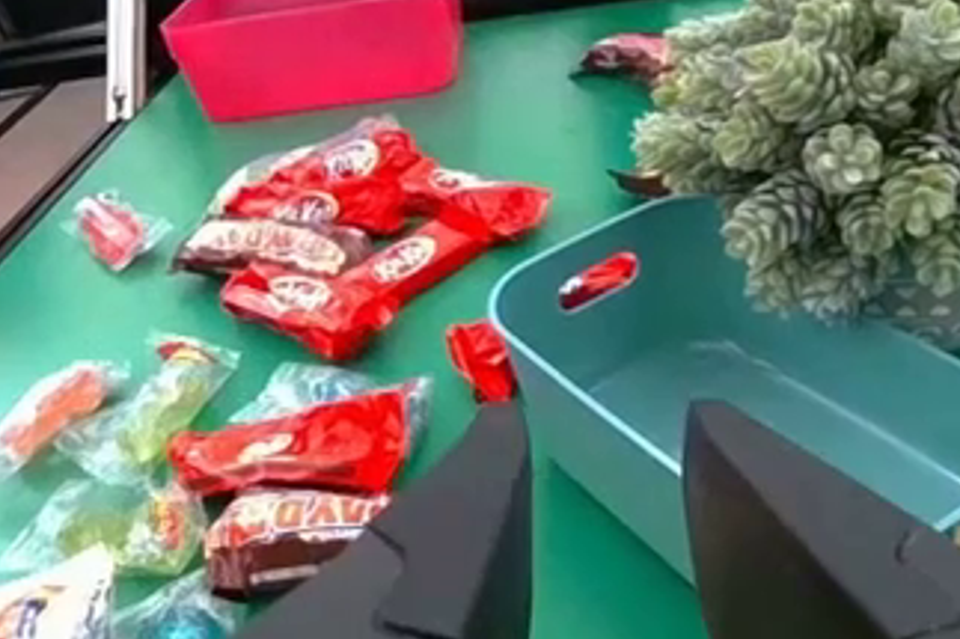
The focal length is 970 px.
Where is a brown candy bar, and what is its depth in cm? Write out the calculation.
Pixel: (230, 242)
Edge pixels: (182, 246), (367, 246)
Apparent span = 367 − 182 = 185 px
Real span ≈ 8.8 cm
Distance from the camera = focal length × real span ÷ apparent span = 970 × 8.8 ÷ 185 = 46.1 cm
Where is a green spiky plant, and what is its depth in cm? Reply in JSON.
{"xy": [905, 120], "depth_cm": 26.3}
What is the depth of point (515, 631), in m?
0.083
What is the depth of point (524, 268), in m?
0.313
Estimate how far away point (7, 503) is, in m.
0.342
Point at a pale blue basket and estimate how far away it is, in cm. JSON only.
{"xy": [937, 432], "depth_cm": 28.4}
